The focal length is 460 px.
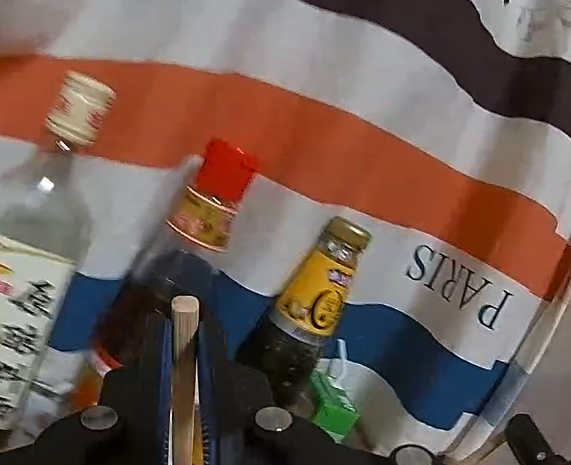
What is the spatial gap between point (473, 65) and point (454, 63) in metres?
0.04

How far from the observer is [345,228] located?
323 millimetres

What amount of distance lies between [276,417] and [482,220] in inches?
13.83

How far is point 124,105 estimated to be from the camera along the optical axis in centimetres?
25.3

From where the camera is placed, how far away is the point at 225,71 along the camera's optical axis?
27.3cm

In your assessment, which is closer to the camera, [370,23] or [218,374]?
[218,374]

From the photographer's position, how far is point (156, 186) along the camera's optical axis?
0.27 meters

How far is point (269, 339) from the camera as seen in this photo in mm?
327

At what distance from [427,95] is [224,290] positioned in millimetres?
211

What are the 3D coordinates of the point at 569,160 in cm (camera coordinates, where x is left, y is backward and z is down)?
(-25.2, -34.1, -5.7)

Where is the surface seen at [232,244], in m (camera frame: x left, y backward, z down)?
(0.039, -0.333, 0.009)

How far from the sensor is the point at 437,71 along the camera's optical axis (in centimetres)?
31.8

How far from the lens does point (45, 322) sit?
0.773 ft

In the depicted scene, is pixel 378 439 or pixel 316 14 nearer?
pixel 316 14

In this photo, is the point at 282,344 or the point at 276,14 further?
the point at 282,344

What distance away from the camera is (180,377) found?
4.87 inches

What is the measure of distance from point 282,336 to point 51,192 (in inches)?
7.34
